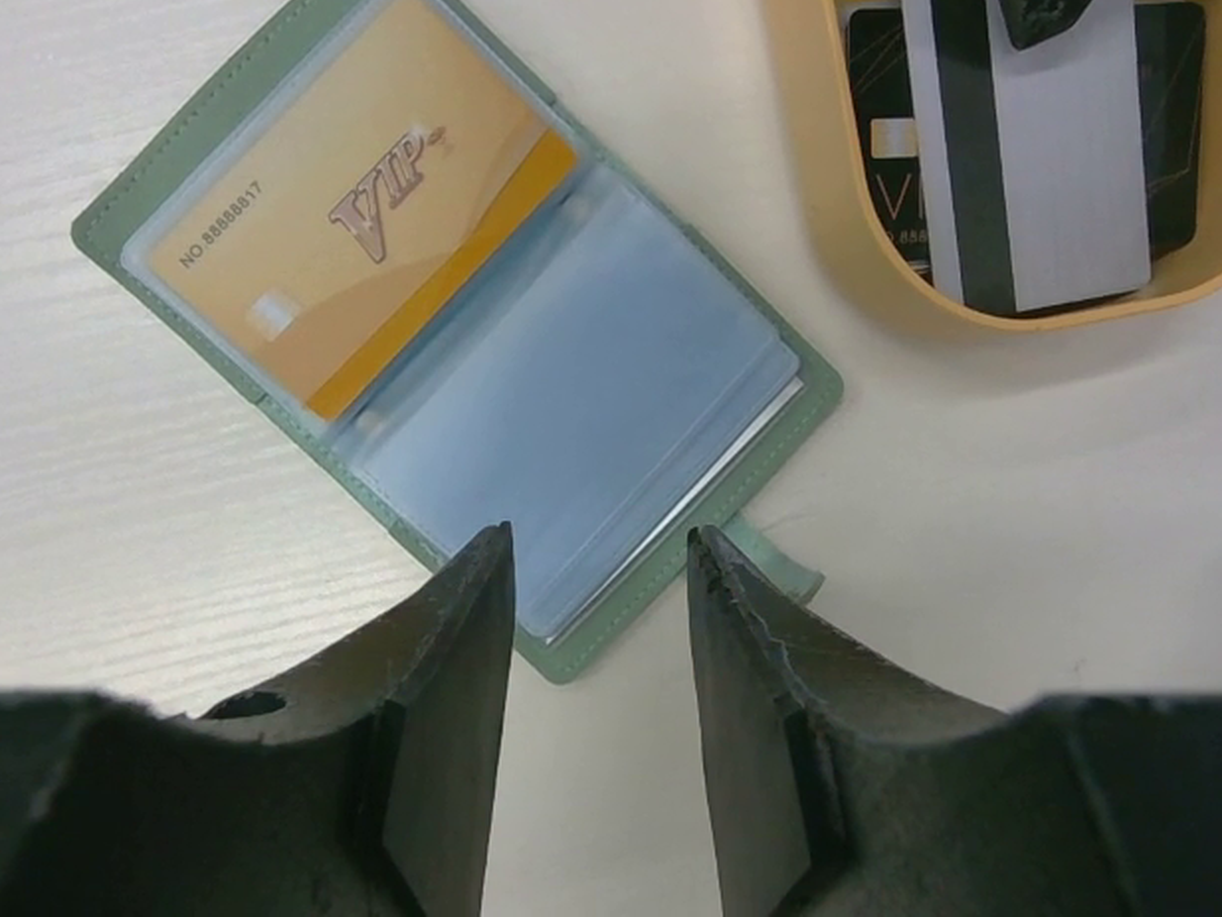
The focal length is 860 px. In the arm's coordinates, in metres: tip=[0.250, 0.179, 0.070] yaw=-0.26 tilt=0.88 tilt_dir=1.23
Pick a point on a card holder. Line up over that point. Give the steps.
Card holder: at (605, 422)
Going straight down, the gripper lands at: (576, 512)
Offset right in the picture: about 0.007 m
Offset up in the picture: about 0.021 m
Picture right, in the arm's axes = (cos(yaw), sin(yaw)) = (cos(-0.26), sin(-0.26)) = (0.966, -0.257)
Picture up, in the arm's axes = (-sin(yaw), cos(yaw)) = (0.257, 0.966)
Move = offset right * picture right + offset up * picture up = 0.007 * (0.966, -0.257) + 0.021 * (0.257, 0.966) = (0.012, 0.018) m
Target = tip + move = (0.250, 0.179) + (0.012, 0.018) = (0.262, 0.197) m
Length of the move = sqrt(0.012^2 + 0.018^2) = 0.022 m
Already lined up (within 0.02 m)? 0.022 >= 0.02, so no
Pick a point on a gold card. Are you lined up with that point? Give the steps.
Gold card: at (367, 224)
Going straight down, the gripper lands at: (576, 512)
Offset right in the picture: about -0.049 m
Offset up in the picture: about 0.066 m
Picture right, in the arm's axes = (cos(yaw), sin(yaw)) = (cos(-0.26), sin(-0.26)) = (0.966, -0.257)
Picture up, in the arm's axes = (-sin(yaw), cos(yaw)) = (0.257, 0.966)
Move = offset right * picture right + offset up * picture up = -0.049 * (0.966, -0.257) + 0.066 * (0.257, 0.966) = (-0.030, 0.076) m
Target = tip + move = (0.250, 0.179) + (-0.030, 0.076) = (0.220, 0.255) m
Length of the move = sqrt((-0.030)^2 + 0.076^2) = 0.082 m
Lined up (within 0.02 m)? 0.082 >= 0.02, so no
